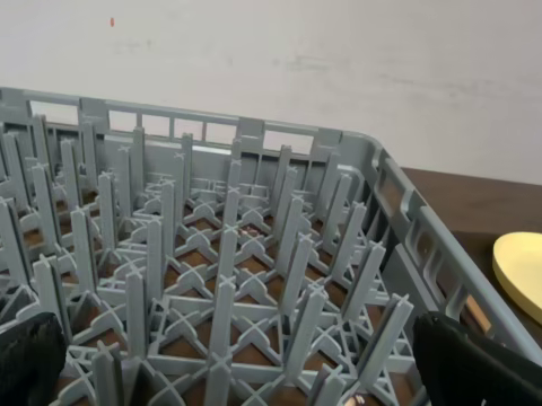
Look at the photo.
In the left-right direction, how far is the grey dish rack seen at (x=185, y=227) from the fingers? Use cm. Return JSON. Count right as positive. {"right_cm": -5.1}
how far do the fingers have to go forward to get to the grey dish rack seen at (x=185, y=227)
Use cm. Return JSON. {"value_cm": 25.9}
